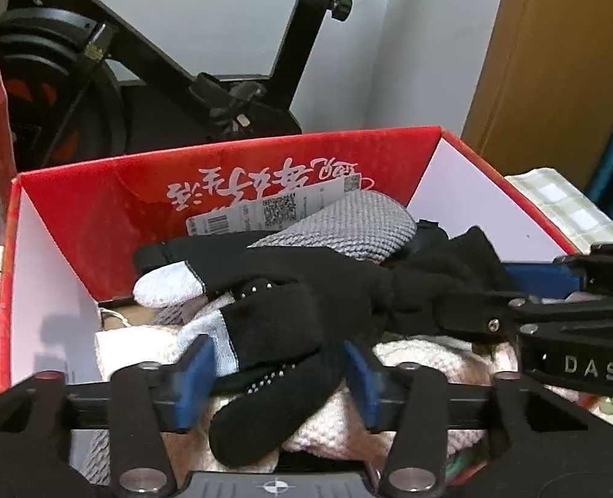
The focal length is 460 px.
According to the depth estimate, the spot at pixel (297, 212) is 321 mm from the camera.
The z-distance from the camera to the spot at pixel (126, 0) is 947 mm.
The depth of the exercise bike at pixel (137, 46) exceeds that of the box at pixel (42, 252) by 578 mm.
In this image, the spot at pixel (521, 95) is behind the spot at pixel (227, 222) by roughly 342 mm.
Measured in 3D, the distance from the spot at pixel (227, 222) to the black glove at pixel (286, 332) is 156 mm.
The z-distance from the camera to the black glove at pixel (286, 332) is 159 mm.
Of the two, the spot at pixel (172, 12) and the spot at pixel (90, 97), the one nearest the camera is the spot at pixel (90, 97).
